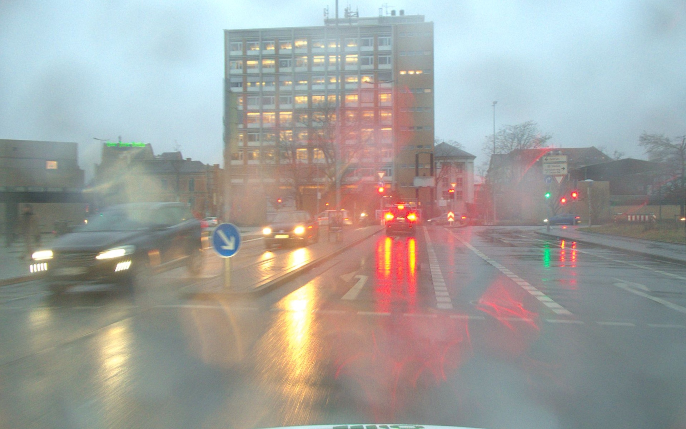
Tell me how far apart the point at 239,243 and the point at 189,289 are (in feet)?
3.73

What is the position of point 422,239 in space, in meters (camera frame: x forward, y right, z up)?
(50.77, 6.51, -2.42)

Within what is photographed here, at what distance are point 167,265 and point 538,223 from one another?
119ft

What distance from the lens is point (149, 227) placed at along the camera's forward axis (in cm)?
996

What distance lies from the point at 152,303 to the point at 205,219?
64.3 inches

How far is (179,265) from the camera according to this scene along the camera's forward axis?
10150 millimetres

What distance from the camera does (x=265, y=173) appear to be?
10.4 metres

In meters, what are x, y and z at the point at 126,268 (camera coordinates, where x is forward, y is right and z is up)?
(10.04, -3.87, -0.95)

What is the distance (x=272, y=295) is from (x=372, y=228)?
135ft

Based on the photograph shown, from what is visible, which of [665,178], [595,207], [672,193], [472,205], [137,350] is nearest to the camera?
[137,350]

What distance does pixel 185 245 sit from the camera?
10.2 m

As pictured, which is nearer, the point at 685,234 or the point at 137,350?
the point at 137,350

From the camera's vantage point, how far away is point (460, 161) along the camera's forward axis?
50.1 meters

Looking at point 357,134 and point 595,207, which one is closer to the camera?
point 595,207

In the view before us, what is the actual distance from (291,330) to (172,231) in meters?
2.67

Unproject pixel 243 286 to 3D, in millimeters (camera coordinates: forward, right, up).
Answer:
(10269, -1867, -1281)

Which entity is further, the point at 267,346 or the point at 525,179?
the point at 525,179

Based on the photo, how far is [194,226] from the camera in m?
10.2

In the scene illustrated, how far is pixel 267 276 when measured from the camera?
10.4m

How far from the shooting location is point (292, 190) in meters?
10.4

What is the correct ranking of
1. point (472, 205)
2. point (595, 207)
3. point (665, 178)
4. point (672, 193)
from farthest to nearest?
point (672, 193)
point (665, 178)
point (472, 205)
point (595, 207)

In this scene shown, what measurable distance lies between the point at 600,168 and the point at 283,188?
35.6 meters

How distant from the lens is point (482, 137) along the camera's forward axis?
4273 cm
